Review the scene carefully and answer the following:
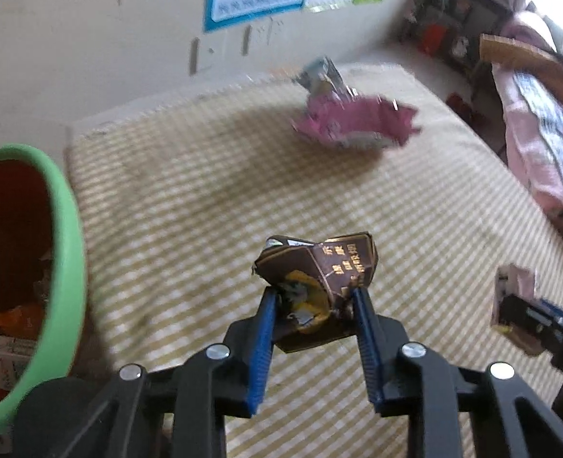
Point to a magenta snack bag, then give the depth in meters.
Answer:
[358,123], 0.273 meters

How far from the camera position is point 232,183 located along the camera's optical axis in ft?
0.823

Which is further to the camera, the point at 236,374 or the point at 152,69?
the point at 152,69

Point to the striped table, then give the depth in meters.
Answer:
(175, 217), 0.221 meters

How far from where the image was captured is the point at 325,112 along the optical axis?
257 millimetres

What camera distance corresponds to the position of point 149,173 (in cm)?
23.6

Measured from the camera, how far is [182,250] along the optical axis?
0.685 feet

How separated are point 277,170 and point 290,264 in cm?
15.9

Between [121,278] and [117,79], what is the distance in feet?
1.378

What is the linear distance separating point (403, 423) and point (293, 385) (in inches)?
3.41

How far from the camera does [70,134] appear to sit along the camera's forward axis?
0.248m

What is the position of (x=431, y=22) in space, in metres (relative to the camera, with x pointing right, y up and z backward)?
(1.109, 1.603, -1.669)

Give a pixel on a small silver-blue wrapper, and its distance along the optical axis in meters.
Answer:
[322,75], 0.285 meters

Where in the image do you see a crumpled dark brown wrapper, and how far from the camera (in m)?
(319, 280), 0.115 m

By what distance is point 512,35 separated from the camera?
116.4cm

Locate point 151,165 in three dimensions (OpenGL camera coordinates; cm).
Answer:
(-11.6, 5.4, -24.2)

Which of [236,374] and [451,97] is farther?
[451,97]

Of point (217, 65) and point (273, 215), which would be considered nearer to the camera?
point (273, 215)

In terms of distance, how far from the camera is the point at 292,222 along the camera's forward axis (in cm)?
23.9

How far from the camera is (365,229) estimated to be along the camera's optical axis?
0.250m

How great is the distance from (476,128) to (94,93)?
151.5 centimetres
